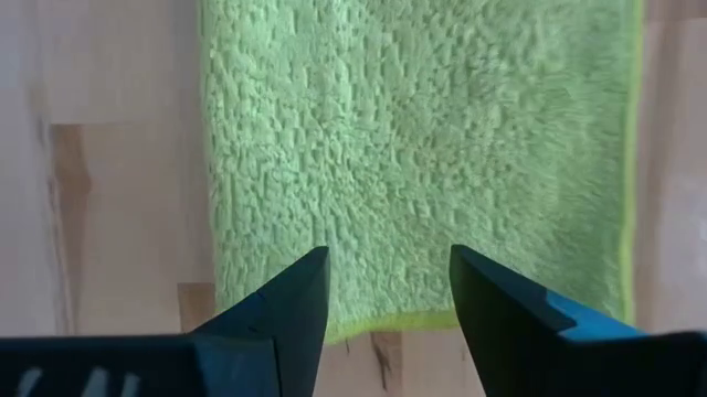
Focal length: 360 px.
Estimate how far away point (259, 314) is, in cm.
6.4
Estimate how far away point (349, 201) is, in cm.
12.9
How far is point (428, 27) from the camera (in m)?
0.12
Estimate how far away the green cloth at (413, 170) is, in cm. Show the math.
True size ≈ 15.2 cm
Edges: (210, 170), (631, 170)
Size in pixels = 631 - 210 = 421 px
Depth = focal length × true size / size in pixels = 360 × 15.2 / 421 = 13.0 cm
